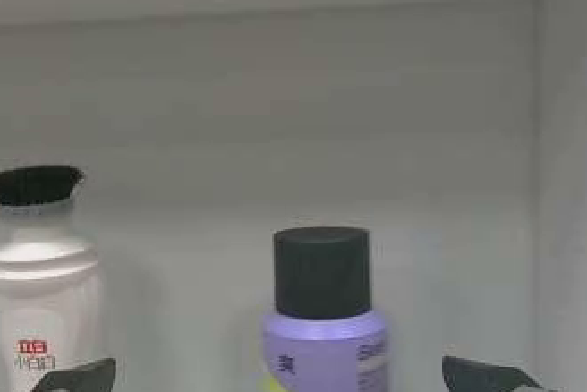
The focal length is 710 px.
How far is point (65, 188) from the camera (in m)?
0.247
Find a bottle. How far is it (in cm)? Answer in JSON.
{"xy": [326, 342], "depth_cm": 22.7}
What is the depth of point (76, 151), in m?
0.302
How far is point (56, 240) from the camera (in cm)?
24.3
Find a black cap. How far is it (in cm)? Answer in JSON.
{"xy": [319, 262], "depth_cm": 23.2}
